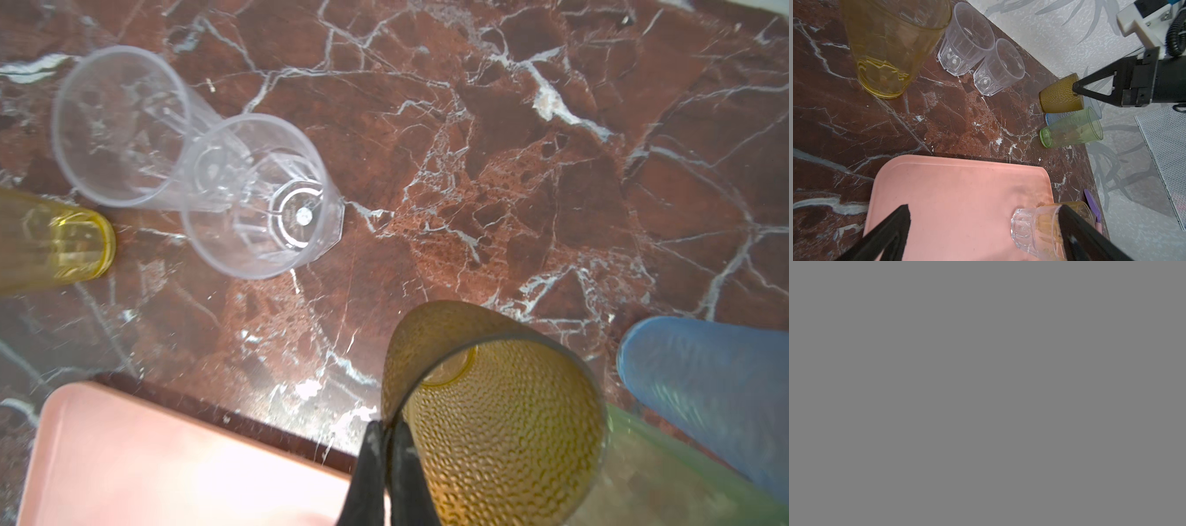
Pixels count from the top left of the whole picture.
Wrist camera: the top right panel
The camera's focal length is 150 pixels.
Estimate how far the dimpled amber tumbler at (1058, 97) sits to the left or right of the gripper tips. Report lengths in inches. No need to be exact. Format: JSON Count right as positive.
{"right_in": 6}
remaining end effector advance to the dimpled amber tumbler at (1058, 97)? Report lengths in inches. No need to be exact. Format: JSON
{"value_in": 9}
